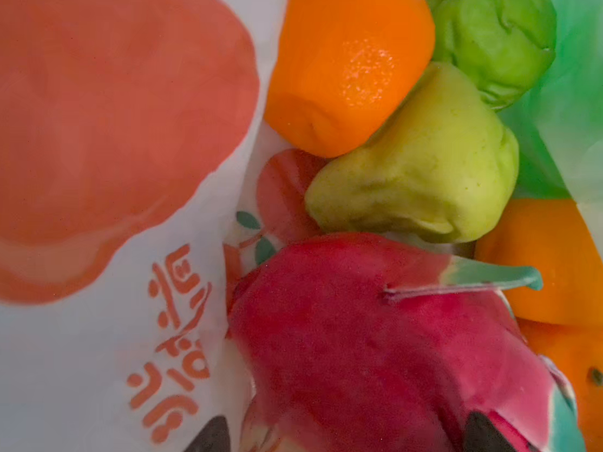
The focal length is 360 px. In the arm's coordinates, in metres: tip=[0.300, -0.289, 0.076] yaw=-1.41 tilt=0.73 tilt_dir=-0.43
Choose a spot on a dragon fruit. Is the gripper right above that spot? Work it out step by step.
Dragon fruit: pixel (371, 349)
Spot straight below the gripper: (339, 432)
Error right in the image ≈ 0.008 m
Error up in the image ≈ 0.019 m
Image right, in the arm's axes = (cos(yaw), sin(yaw)) = (cos(-1.41), sin(-1.41)) = (0.160, -0.987)
Image up, in the arm's axes = (-sin(yaw), cos(yaw)) = (0.987, 0.160)
Move = error right * image right + error up * image up = 0.008 * (0.160, -0.987) + 0.019 * (0.987, 0.160) = (0.020, -0.005) m
Goal = tip + move = (0.300, -0.289) + (0.020, -0.005) = (0.320, -0.294) m
Distance to move = sqrt(0.020^2 + (-0.005)^2) = 0.021 m
Lined up (within 0.02 m)? 0.021 >= 0.02, so no
